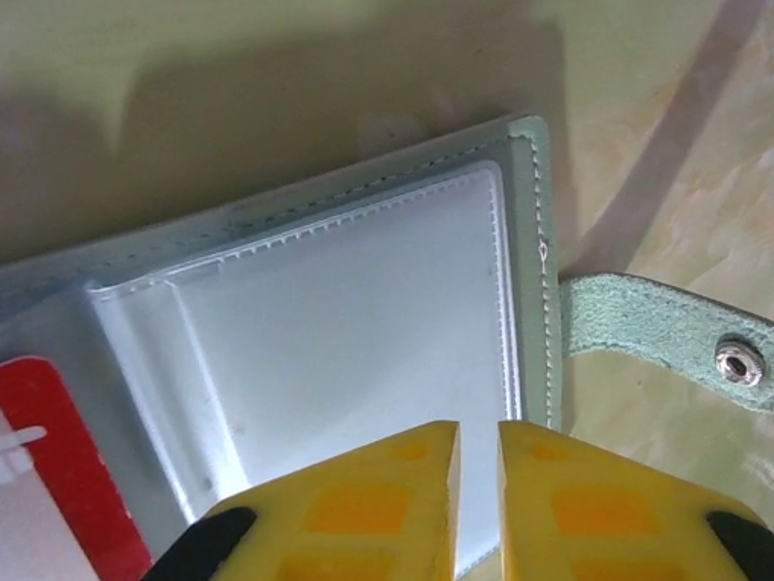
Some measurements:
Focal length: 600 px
> How far does the arm still need to advance before the fingertips are even with the snap strap?
approximately 3.0cm
> Test item: indicate whether the snap strap is located left or right of the gripper.
right
